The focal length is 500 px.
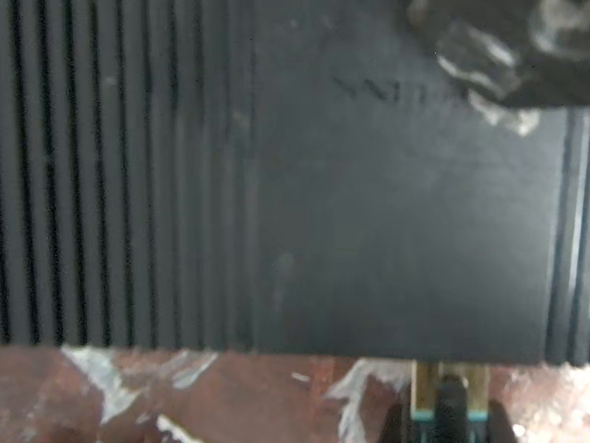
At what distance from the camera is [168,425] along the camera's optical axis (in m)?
0.114

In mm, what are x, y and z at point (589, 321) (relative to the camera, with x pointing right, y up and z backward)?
(38, -13, -60)

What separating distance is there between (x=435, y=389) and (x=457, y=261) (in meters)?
0.031

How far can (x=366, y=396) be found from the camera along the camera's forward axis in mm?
103

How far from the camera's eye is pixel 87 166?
2.79 inches

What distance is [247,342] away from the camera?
7.3cm

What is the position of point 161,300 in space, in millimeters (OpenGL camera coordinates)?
(-15, -9, -74)

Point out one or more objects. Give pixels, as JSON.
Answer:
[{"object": "switch", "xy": [124, 47]}]

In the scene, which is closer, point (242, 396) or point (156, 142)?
point (156, 142)

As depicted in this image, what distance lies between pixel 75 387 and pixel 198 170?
0.214 feet

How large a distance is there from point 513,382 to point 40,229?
3.12 inches

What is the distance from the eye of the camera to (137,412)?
11.5 centimetres

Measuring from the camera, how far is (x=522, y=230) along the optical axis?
0.059 m

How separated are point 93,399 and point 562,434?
0.295 ft

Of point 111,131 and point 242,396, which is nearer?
point 111,131

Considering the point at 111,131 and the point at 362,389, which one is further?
the point at 362,389

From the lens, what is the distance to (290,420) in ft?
0.354

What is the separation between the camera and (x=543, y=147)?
56 mm
